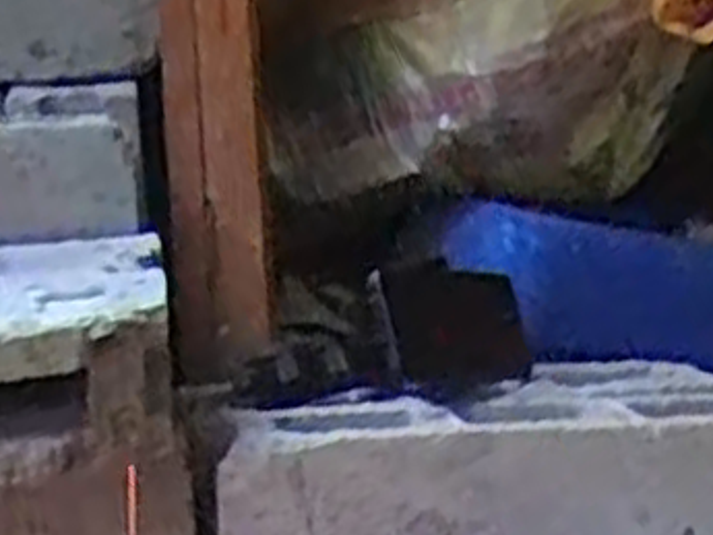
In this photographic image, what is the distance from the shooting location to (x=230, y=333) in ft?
3.53

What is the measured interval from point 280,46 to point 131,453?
38.6 centimetres

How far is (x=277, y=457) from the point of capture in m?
0.83

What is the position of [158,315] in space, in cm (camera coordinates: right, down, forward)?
(-11.3, 2.7, 80.0)

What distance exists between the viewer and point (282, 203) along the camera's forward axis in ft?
3.63

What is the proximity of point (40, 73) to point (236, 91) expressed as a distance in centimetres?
16.5

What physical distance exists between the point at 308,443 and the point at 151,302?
0.13 metres

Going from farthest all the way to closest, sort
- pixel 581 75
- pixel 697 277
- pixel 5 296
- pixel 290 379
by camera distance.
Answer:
1. pixel 697 277
2. pixel 581 75
3. pixel 290 379
4. pixel 5 296

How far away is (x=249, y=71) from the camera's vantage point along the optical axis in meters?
1.04

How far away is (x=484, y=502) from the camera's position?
851mm

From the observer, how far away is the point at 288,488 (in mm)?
839

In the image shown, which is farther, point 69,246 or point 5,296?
point 69,246

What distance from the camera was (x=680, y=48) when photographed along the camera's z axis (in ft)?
3.71

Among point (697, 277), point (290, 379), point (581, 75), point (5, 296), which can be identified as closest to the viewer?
point (5, 296)

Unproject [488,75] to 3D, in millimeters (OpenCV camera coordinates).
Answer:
(95, -139, 1026)

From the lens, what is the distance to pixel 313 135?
3.633 feet

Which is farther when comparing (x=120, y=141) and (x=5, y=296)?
(x=120, y=141)

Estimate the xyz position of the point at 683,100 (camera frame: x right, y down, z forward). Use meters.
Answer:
(0.260, -0.134, 1.142)

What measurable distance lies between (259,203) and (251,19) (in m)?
0.14

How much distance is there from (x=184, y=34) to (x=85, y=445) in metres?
0.36

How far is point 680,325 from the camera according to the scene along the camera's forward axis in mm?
1194

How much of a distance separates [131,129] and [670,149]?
17.34 inches

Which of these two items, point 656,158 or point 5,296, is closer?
point 5,296
